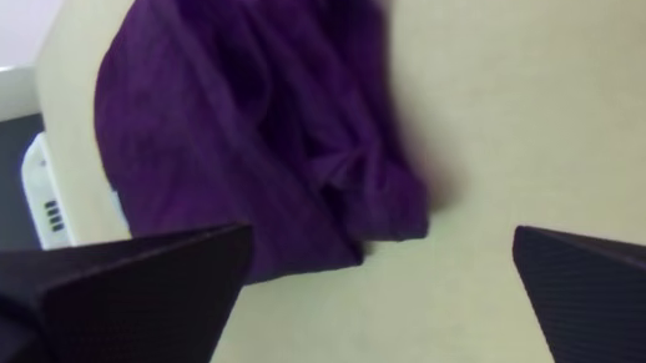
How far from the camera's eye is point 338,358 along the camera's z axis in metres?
0.33

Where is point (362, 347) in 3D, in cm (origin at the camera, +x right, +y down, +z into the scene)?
(2.7, 12.8, 31.3)

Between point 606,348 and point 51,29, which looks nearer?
point 606,348

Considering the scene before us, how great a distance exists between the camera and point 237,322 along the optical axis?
1.344 feet

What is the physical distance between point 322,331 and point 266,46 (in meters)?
0.23

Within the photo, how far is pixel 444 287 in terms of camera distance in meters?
0.25

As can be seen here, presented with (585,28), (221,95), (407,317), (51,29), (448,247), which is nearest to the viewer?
(585,28)

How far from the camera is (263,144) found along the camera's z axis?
0.737 feet

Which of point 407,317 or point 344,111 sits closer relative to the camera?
point 344,111

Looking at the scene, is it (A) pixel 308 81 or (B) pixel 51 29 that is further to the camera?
(B) pixel 51 29

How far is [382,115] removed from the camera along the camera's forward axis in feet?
0.77

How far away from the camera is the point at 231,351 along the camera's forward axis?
440 mm

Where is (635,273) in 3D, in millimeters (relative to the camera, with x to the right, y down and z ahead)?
(48, 16, 53)

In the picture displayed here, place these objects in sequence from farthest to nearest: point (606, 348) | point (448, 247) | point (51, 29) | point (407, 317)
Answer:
point (51, 29) > point (407, 317) > point (448, 247) > point (606, 348)

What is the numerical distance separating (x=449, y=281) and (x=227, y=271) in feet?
0.61

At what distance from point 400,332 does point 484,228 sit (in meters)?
0.11

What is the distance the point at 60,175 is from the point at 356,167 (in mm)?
665

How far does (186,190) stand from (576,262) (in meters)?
0.26

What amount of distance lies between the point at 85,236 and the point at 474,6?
0.70 metres

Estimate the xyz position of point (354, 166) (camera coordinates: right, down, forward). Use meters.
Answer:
(0.016, -0.008, 0.221)

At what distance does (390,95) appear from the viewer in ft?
0.77

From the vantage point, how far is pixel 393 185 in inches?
8.59

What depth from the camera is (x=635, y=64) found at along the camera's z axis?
0.15 metres
